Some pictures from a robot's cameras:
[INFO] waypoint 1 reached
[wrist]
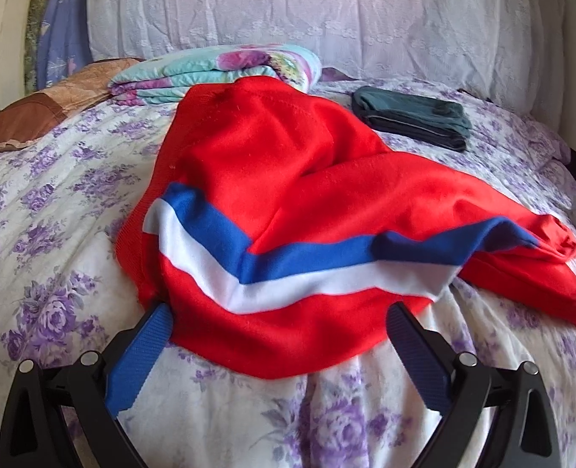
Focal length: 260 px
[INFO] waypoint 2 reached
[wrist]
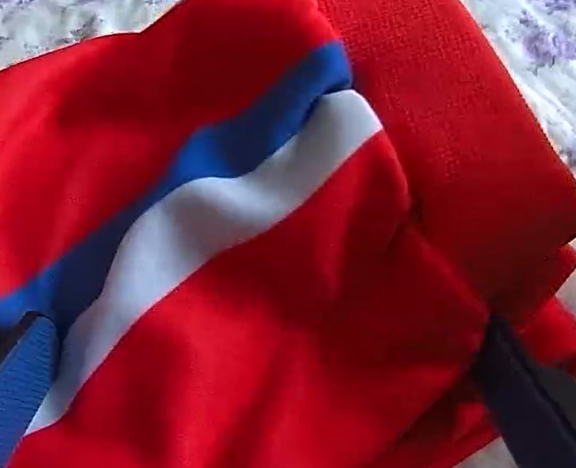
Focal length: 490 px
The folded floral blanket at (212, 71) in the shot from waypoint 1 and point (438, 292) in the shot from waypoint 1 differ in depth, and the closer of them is point (438, 292) in the shot from waypoint 1.
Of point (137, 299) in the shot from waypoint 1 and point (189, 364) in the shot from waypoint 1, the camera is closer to point (189, 364) in the shot from waypoint 1.
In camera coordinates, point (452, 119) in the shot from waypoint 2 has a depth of 9.9 cm.
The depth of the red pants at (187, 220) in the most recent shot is 10.4 cm.
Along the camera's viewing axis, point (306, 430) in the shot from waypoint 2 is 9.6 cm out.
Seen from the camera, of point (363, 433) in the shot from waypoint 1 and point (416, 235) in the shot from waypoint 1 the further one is point (416, 235) in the shot from waypoint 1.
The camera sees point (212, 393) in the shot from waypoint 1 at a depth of 8.2 cm.
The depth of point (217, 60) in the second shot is 11.3 cm.
